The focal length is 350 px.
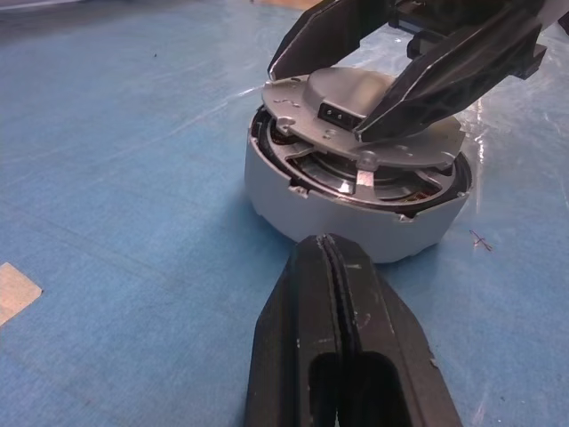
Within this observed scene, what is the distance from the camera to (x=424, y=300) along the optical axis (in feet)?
0.417

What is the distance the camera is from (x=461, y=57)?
0.115 meters

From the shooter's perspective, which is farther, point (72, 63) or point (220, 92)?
point (72, 63)

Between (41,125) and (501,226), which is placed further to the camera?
(41,125)

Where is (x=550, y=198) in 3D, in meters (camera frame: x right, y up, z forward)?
(0.140, 0.010, 0.182)

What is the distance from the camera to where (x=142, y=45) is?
0.354 metres

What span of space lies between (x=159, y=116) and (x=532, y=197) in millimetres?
229

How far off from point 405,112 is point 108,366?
12.4cm

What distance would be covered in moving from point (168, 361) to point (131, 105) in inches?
7.83

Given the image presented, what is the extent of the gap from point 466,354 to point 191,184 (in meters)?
0.138

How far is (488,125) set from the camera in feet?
0.838

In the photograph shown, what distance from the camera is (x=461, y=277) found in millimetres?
136

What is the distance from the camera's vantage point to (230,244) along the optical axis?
14.6 cm

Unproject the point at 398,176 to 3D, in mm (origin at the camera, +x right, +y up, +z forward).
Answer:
(41, 15, 127)

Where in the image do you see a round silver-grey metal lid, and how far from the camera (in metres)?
[347,107], 0.128 metres

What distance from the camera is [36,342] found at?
0.356ft

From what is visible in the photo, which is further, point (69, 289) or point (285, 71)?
point (285, 71)

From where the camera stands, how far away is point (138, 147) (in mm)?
202
